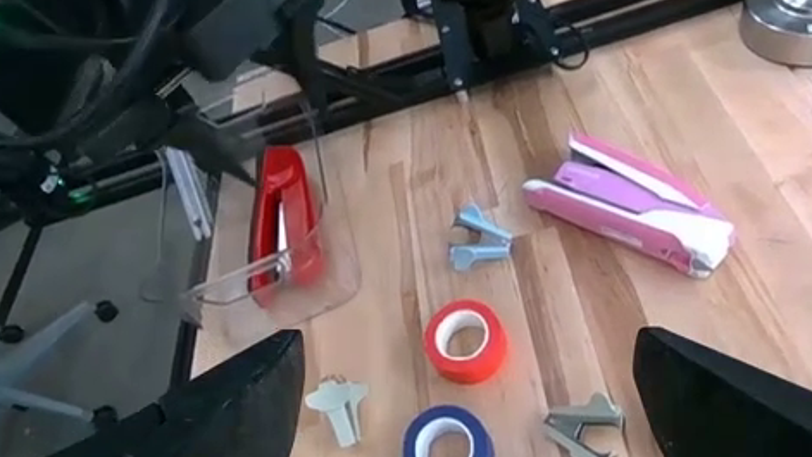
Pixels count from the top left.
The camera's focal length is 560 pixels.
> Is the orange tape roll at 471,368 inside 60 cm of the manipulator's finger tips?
Yes.
